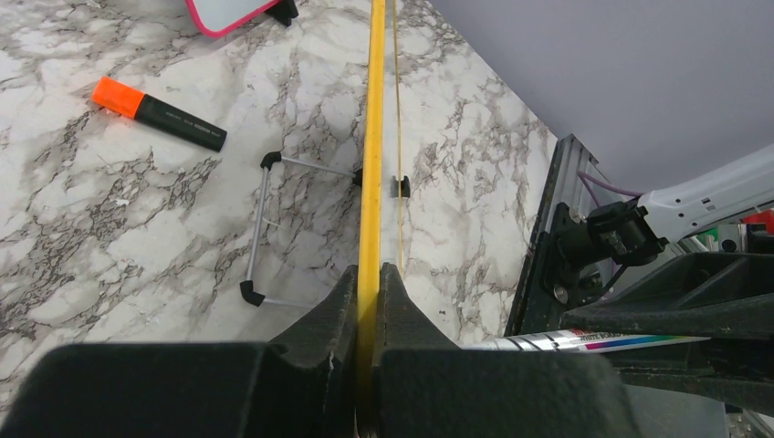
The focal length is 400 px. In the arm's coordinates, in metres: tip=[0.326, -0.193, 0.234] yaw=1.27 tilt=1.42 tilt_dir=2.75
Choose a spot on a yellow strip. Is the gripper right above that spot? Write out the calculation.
Yellow strip: at (374, 98)
Where the gripper would land: (238, 365)
Error right in the picture ≈ -0.017 m (as if seen from straight overhead; perspective puts the point's pixel right of the landing spot)
Error up in the picture ≈ 0.057 m
Picture right, in the arm's axes = (cos(yaw), sin(yaw)) = (cos(1.27), sin(1.27)) = (0.296, 0.955)
Picture up, in the arm's axes = (-sin(yaw), cos(yaw)) = (-0.955, 0.296)
Move = error right × picture right + error up × picture up = -0.017 × (0.296, 0.955) + 0.057 × (-0.955, 0.296) = (-0.059, 0.001) m
Target = tip + move = (0.326, -0.193) + (-0.059, 0.001) = (0.267, -0.192) m
Length of the move = √((-0.059)² + 0.001²) = 0.059 m
Lined up (within 0.02 m)? 0.059 ≥ 0.02, so no
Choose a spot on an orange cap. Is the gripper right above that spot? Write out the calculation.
Orange cap: at (117, 96)
Where the gripper would land: (238, 365)
Error right in the picture ≈ -0.141 m
Error up in the picture ≈ 0.198 m
Picture right, in the arm's axes = (cos(yaw), sin(yaw)) = (cos(1.27), sin(1.27)) = (0.296, 0.955)
Picture up, in the arm's axes = (-sin(yaw), cos(yaw)) = (-0.955, 0.296)
Move = error right × picture right + error up × picture up = -0.141 × (0.296, 0.955) + 0.198 × (-0.955, 0.296) = (-0.231, -0.076) m
Target = tip + move = (0.326, -0.193) + (-0.231, -0.076) = (0.095, -0.269) m
Length of the move = √((-0.231)² + (-0.076)²) = 0.243 m
Lined up (within 0.02 m)? 0.243 ≥ 0.02, so no
